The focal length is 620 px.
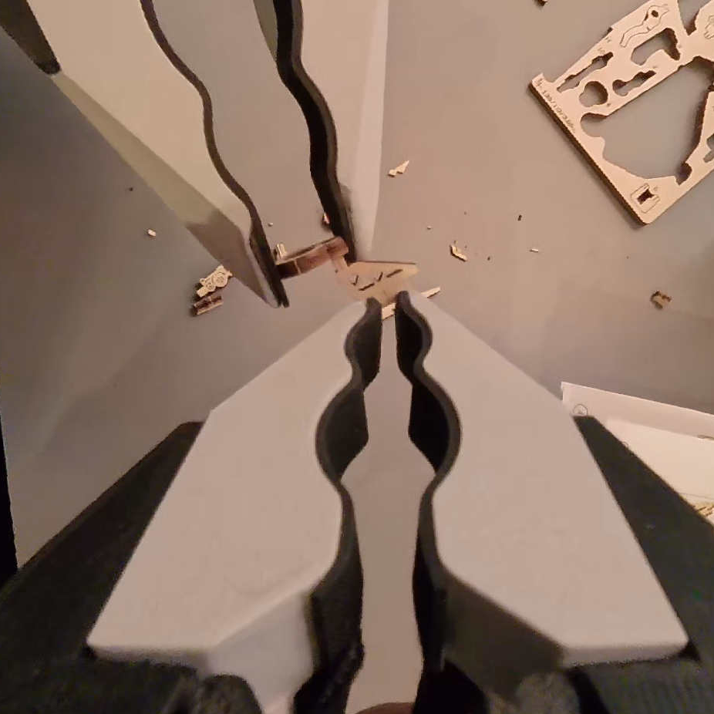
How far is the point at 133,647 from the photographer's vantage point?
0.212 feet

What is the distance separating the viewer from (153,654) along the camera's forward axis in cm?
6.4

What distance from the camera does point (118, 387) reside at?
23.3 cm

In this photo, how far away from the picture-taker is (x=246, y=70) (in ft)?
0.89

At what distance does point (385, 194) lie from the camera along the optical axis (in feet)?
0.89

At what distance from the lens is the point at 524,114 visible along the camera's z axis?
0.974 feet

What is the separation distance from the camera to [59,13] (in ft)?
0.37

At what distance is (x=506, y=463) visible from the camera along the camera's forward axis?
86 millimetres

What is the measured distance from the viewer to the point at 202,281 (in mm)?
243
